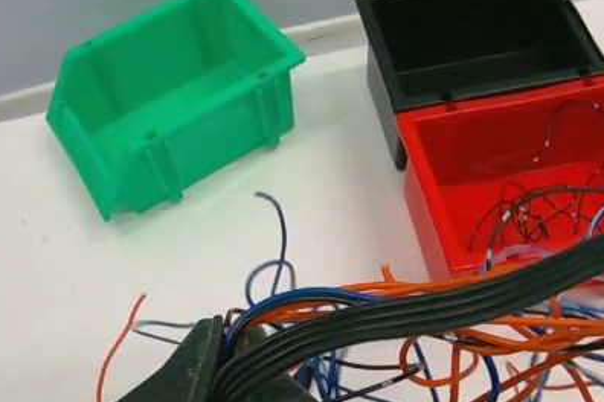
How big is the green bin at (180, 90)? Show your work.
Actual size ≈ 18.6 cm
Edge pixels: (68, 155), (284, 35)
Size in pixels = √((284 - 68)² + (155 - 35)²) = 247 px
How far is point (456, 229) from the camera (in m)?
0.42
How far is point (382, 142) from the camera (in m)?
0.47
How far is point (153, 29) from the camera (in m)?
0.47
